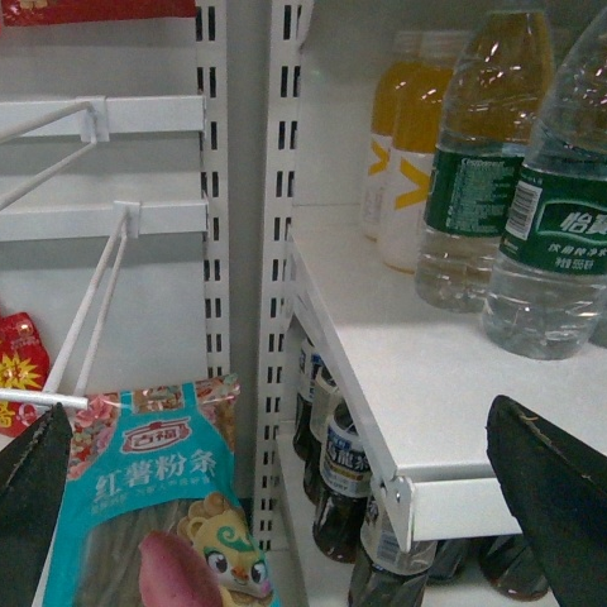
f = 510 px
Operator: wrist view, how much up or down to line the jaws with the teal packet at pixel <175, 507>?
Robot: down by 310 mm
Operator: How far must I translate sideways so my jaws align with the teal packet at pixel <175, 507>?
Robot: left by 60 mm
Operator: Suppose you drive the end effector forward by 340 mm. Would you still come up short of the teal packet at pixel <175, 507>?
Robot: no
